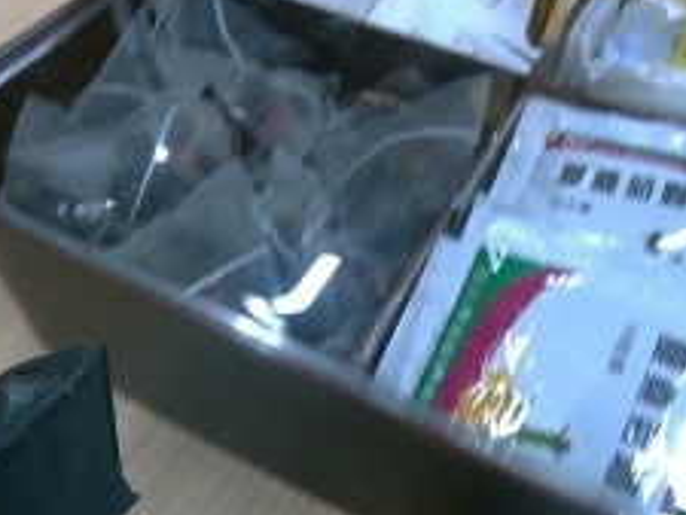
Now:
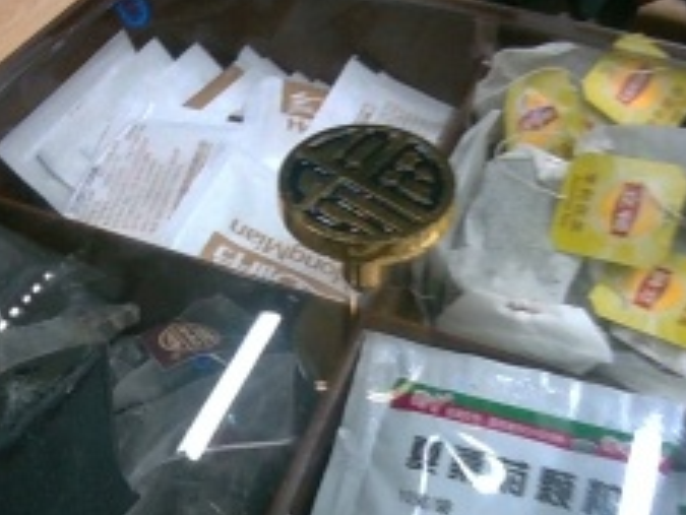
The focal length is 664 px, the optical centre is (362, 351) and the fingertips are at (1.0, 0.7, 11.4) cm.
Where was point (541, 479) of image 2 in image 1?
[663, 191]
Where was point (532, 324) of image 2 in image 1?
[665, 87]
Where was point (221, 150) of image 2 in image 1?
out of view
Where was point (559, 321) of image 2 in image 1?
out of view
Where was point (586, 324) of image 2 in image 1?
out of view
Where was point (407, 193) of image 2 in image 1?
out of view
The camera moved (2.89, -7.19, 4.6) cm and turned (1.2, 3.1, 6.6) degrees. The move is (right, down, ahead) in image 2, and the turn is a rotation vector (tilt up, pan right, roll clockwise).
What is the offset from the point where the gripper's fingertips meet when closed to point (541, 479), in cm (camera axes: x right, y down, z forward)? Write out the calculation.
Match in image 1: (663, 191)
Lens distortion: small
With the camera's turn undone = (663, 191) rotated by (-1.2, -3.1, -6.6) degrees = (600, 178)
Shift in y = 178 - 479 = -301 px
Pixels from centre = 178 - 351 = -173 px
Depth = (focal length * move down - pixels from centre * move ahead) / shift = (664 * (-7.19) - (-173) * 4.6) / (-301) = (-4774.16 - (-795.8)) / (-301) = -3978.36 / (-301) = 13.2 cm
Right of the camera = (x - centre x) * depth / focal length = (541 - 362) * 13.2 / 664 = 3.6 cm
Down from the camera = (y - centre y) * depth / focal length = (479 - 351) * 13.2 / 664 = 2.5 cm
Offset = (right, down, depth) - fingertips = (3.6, 2.5, 13.2) - (1.0, 0.7, 11.4) = (2.6, 1.8, 1.8) cm
Would the fingertips close on that exact spot? no
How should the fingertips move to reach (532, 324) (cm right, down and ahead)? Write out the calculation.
Match in image 1: (665, 87)
Lens distortion: small
With the camera's turn undone = (665, 87) rotated by (-1.2, -3.1, -6.6) degrees = (590, 78)
Shift in y = 78 - 324 = -246 px
Pixels from centre = 78 - 351 = -273 px
Depth = (focal length * move down - pixels from centre * move ahead) / shift = (664 * (-7.19) - (-273) * 4.6) / (-246) = (-4774.16 - (-1255.8)) / (-246) = -3518.36 / (-246) = 14.3 cm
Right of the camera = (x - centre x) * depth / focal length = (532 - 362) * 14.3 / 664 = 3.7 cm
Down from the camera = (y - centre y) * depth / focal length = (324 - 351) * 14.3 / 664 = -0.6 cm
Offset = (right, down, depth) - fingertips = (3.7, -0.6, 14.3) - (1.0, 0.7, 11.4) = (2.7, -1.3, 2.9) cm
Would the fingertips close on that exact spot? no
